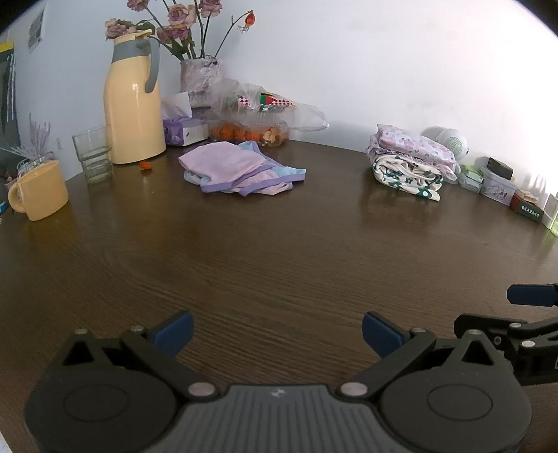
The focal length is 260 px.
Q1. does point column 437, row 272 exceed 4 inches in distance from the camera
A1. yes

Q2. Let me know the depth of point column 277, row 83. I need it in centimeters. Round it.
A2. ~60 centimeters

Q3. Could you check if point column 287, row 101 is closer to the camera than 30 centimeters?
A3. no

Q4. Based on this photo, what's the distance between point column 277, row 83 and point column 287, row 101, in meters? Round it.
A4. ~0.13 meters

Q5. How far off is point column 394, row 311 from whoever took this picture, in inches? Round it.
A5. ~8 inches

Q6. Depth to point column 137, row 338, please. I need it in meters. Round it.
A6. ~0.08 meters

